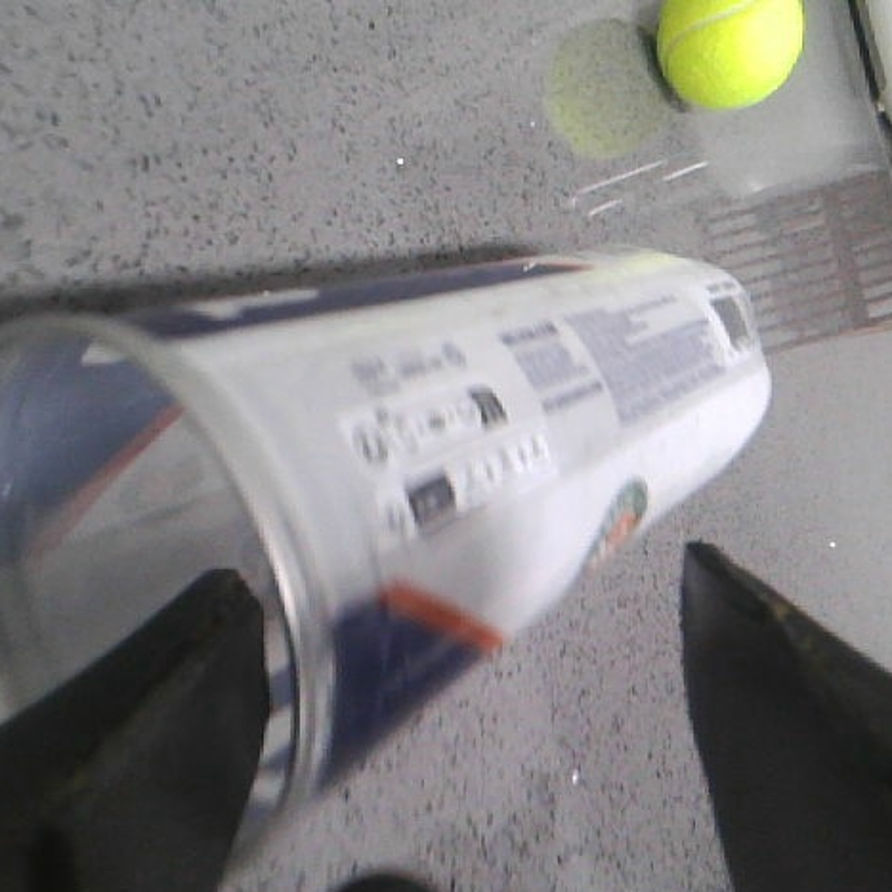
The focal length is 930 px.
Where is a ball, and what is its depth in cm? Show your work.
Location: (728, 52)
Endpoints: (658, 54), (799, 54)
Size in the image = 799 − 658 = 141 px
Physical size ≈ 6.3 cm
Depth = focal length × physical size / size in the image = 930 × 6.3 / 141 = 41.6 cm
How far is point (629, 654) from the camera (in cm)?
31.3
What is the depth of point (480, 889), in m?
0.23
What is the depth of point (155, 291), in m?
0.19
